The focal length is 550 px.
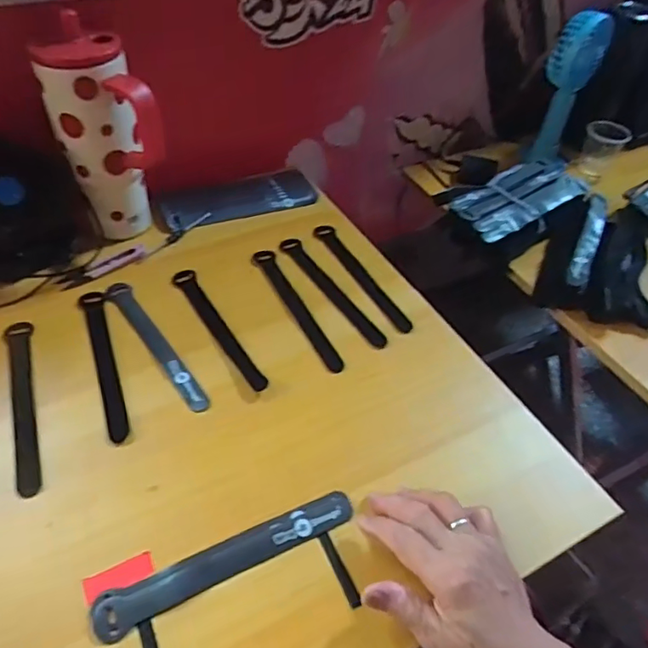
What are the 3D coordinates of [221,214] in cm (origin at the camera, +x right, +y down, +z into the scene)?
(-13.0, -13.9, 69.9)

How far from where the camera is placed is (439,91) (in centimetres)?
81.3

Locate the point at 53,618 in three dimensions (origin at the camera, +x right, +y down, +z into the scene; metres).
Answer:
(-0.186, 0.202, 0.378)

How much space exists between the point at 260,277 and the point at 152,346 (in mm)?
147

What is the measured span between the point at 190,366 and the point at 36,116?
0.316 m

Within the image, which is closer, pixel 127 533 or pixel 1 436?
pixel 127 533

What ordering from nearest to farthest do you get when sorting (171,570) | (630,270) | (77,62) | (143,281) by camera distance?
(171,570), (77,62), (143,281), (630,270)

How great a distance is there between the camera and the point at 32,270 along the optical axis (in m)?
0.639

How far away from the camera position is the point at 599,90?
0.941m

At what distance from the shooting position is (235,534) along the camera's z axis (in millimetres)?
426

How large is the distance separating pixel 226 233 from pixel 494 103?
1.670ft

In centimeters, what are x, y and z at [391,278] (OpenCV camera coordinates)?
(7.8, -5.2, 63.4)

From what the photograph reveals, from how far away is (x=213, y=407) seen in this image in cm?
50.2

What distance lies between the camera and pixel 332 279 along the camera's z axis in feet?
2.086

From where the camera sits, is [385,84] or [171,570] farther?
[385,84]

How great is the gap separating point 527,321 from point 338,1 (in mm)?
839

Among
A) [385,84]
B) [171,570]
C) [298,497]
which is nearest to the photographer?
[171,570]

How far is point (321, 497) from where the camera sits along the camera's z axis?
0.452 m

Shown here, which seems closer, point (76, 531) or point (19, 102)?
point (76, 531)

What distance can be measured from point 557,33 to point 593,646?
93.5 cm

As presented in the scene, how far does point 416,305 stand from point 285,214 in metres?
0.218

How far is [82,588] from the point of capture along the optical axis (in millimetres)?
391

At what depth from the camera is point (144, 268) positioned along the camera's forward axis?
0.627 metres
